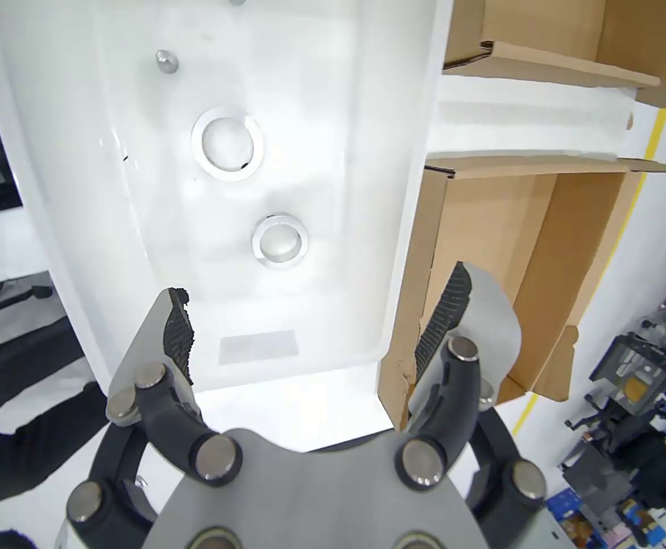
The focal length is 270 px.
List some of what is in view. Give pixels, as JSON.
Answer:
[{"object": "large ring", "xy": [228, 144]}, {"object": "small ring", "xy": [280, 240]}]

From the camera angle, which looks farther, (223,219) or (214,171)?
(223,219)

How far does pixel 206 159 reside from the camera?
7.55 inches

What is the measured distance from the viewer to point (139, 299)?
0.780 feet

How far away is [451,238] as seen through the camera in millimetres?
304

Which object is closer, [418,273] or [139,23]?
[139,23]

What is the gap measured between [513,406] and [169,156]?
9.567 ft

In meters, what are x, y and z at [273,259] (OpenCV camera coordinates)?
(-0.058, -0.012, 0.252)

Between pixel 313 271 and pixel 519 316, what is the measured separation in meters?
0.315

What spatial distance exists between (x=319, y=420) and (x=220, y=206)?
32.3cm

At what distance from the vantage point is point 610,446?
2726 mm

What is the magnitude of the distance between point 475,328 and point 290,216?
182 millimetres

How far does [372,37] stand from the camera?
0.198 metres

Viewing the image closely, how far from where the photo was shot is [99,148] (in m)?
0.181

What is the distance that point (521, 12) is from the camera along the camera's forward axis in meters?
0.216

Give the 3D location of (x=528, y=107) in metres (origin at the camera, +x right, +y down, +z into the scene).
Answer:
(0.192, -0.164, 0.261)

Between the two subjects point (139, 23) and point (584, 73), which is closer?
point (139, 23)

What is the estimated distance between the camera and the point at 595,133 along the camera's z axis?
0.982ft
